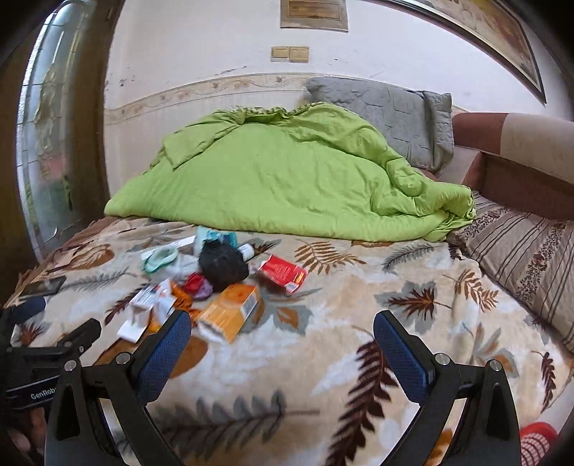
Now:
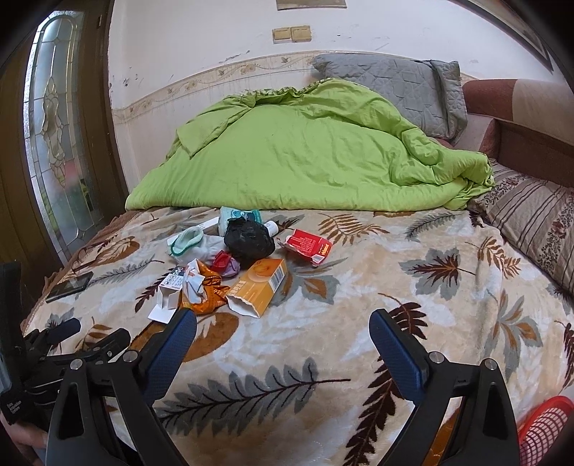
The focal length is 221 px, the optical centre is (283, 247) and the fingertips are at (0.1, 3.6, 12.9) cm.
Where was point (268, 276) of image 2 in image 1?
[240, 303]
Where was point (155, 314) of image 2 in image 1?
[125, 330]
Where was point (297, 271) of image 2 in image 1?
[270, 299]
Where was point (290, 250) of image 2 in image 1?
[263, 276]
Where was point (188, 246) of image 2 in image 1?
[161, 264]
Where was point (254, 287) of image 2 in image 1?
[225, 313]
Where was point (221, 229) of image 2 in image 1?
[196, 249]
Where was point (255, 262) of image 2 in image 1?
[228, 287]
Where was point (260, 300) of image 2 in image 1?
[231, 326]
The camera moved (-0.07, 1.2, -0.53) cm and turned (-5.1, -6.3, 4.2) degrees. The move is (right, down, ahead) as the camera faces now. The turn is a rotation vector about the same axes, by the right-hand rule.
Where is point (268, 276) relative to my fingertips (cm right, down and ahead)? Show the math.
Match in image 1: (240, 303)
Lens distortion: small
Without the rotation = (240, 303) rotated by (5.1, 6.3, -4.2) degrees = (269, 284)
Shift in y = 284 - 276 = 8 px, too small to triangulate
Estimated depth: about 30.7 cm
Right of the camera = (x - centre x) * depth / focal length = (268 - 283) * 30.7 / 221 = -2.1 cm
Down from the camera = (y - centre y) * depth / focal length = (276 - 247) * 30.7 / 221 = 4.0 cm
Offset = (right, down, depth) - fingertips = (-2.1, 4.0, 30.7) - (0.1, 3.6, 12.9) = (-2.2, 0.4, 17.8) cm
Is that point where the fingertips would close? no
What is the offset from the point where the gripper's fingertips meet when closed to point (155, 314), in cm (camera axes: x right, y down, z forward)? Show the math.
Match in image 1: (125, 330)
Lens distortion: too large to triangulate
Estimated depth: about 26.0 cm
Right of the camera: about -17.8 cm
Down from the camera: about 9.3 cm
Offset = (right, down, depth) - fingertips = (-17.8, 9.3, 26.0) - (0.1, 3.6, 12.9) = (-17.9, 5.7, 13.1) cm
Is that point where the fingertips would close? no
